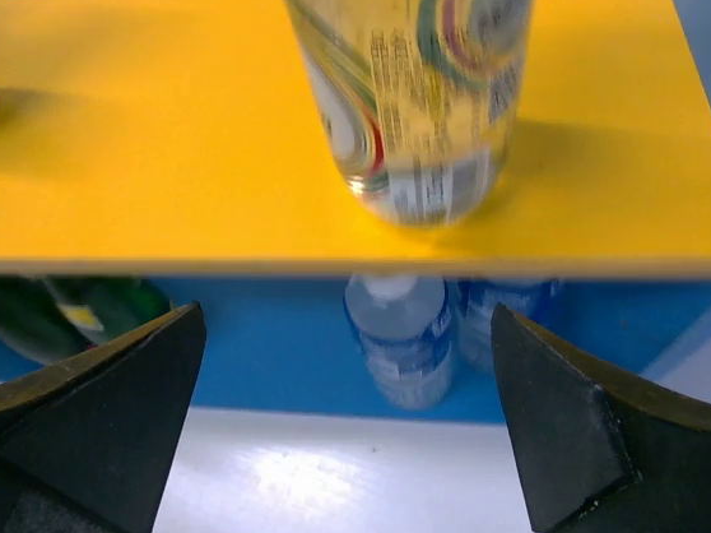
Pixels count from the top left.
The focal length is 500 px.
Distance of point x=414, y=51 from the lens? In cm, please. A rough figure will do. 12
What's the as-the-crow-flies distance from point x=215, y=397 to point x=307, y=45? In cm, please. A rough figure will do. 37
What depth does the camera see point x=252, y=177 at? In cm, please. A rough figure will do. 20
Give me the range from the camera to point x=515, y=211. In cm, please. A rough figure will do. 18
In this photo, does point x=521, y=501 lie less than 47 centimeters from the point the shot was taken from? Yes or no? Yes
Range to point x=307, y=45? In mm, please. 130
